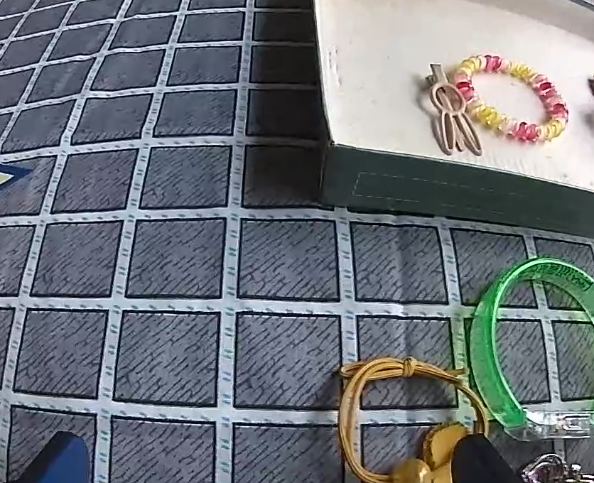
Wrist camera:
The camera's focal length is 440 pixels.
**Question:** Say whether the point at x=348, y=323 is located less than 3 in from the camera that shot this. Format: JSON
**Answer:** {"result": false}

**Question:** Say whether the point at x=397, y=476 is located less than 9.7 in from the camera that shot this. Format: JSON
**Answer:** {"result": true}

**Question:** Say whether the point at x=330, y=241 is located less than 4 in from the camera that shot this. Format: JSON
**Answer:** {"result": false}

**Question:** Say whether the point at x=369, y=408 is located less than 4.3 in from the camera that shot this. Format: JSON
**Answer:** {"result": false}

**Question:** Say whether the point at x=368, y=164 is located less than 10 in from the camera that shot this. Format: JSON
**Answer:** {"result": true}

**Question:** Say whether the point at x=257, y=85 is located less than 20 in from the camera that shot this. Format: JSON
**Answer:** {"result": true}

